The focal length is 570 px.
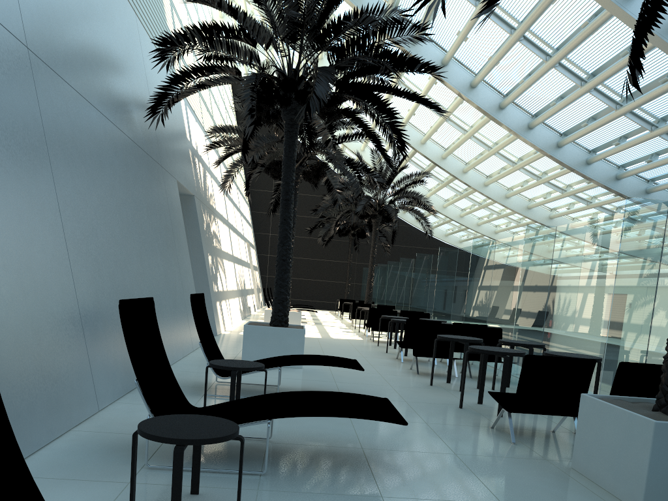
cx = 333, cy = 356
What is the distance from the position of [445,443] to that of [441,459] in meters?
0.54

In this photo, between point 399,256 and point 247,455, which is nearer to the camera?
point 247,455

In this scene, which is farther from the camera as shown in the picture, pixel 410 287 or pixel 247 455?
pixel 410 287

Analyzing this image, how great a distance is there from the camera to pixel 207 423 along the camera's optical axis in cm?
329

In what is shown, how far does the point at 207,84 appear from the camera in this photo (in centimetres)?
975

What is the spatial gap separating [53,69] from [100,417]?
11.1 feet

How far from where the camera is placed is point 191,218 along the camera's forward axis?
13.2 meters

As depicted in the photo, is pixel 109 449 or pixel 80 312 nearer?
pixel 109 449

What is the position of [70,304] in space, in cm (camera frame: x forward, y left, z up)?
(510, 236, 47)

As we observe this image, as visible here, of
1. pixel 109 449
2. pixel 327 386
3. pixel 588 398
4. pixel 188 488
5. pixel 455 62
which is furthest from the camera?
pixel 455 62

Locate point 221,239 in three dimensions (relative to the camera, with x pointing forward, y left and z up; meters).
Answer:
(17.10, 3.38, 3.51)

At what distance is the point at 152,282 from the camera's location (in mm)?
8156

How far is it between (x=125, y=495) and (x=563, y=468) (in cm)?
347

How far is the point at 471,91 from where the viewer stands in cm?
1521

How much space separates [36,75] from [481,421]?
219 inches

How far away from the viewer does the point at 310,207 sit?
33.6 meters

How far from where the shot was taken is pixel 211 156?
17524mm

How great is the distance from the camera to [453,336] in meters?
8.73

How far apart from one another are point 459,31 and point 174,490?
14.1 m

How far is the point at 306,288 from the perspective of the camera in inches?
1346

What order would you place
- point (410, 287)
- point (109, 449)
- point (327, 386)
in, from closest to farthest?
point (109, 449) → point (327, 386) → point (410, 287)

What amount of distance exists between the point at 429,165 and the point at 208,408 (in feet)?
71.9

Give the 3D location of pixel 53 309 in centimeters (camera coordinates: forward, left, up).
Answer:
(472, 233, 39)
